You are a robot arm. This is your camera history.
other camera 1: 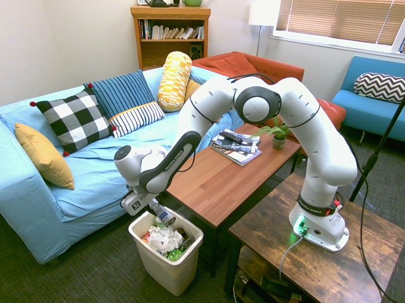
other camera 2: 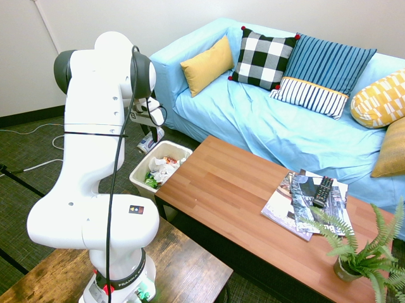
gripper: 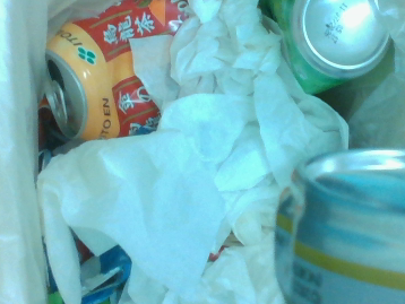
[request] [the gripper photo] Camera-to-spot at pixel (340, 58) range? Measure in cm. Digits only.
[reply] 38.6
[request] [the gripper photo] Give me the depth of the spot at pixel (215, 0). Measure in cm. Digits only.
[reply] 40.1
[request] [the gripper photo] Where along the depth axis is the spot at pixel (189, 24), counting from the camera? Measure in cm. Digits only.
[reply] 40.4
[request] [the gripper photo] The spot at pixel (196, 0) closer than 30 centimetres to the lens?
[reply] Nope.
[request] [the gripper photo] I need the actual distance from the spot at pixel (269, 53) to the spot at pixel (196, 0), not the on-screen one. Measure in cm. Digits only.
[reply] 5.4
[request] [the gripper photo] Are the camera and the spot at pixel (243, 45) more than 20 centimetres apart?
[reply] Yep.
